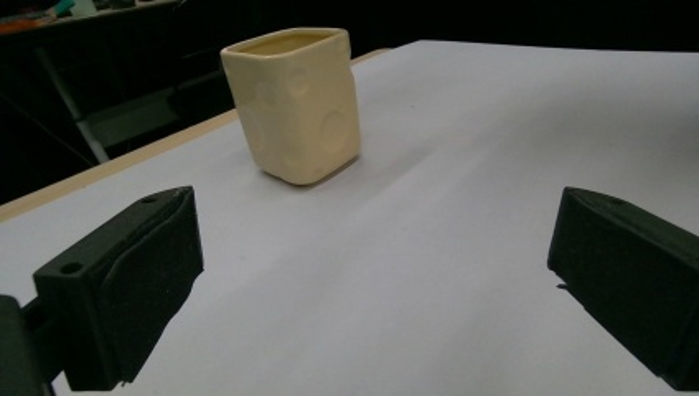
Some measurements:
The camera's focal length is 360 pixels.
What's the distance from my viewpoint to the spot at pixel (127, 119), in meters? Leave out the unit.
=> 1.476
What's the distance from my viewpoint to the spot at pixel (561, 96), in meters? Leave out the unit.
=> 0.405
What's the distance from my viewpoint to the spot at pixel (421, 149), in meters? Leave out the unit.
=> 0.342
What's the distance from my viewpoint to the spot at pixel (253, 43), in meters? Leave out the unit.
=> 0.294
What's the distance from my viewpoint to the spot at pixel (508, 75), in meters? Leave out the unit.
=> 0.482
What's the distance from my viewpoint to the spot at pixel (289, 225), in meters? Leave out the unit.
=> 0.270
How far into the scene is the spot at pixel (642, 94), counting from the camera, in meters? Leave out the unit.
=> 0.385
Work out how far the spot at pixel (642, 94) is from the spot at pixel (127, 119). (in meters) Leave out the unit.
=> 1.665
